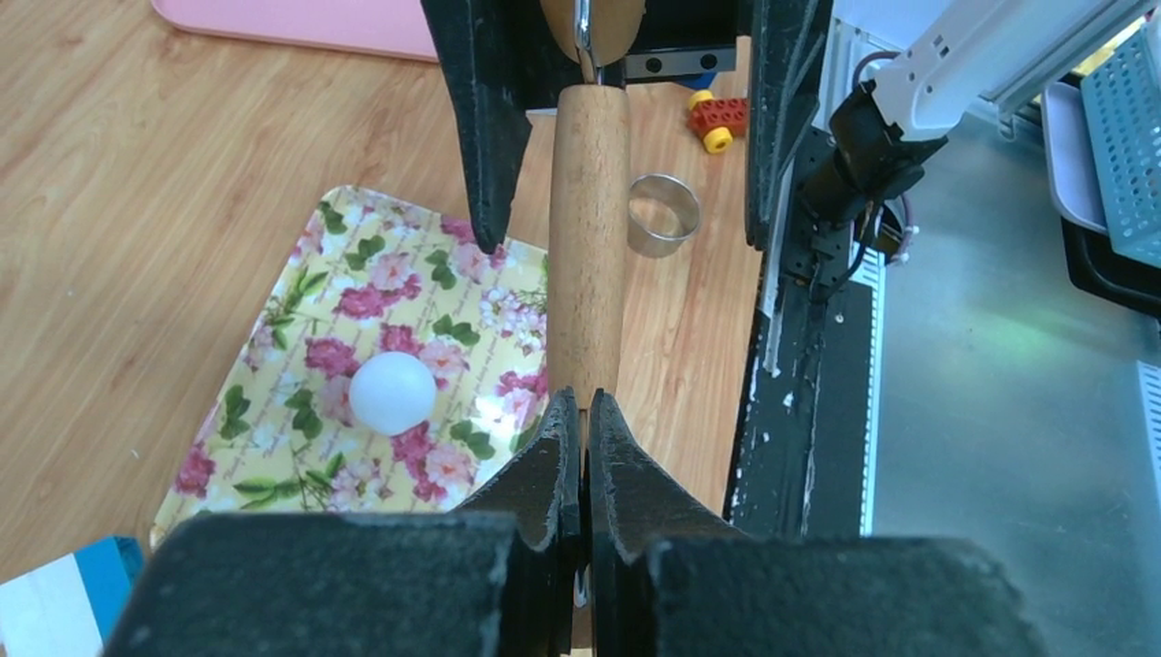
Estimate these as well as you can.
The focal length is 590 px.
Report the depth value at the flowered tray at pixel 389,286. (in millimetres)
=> 464
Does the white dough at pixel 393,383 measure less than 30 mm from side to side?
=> No.
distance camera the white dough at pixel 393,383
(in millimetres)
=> 404
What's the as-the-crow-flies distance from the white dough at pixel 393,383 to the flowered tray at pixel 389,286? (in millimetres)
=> 96
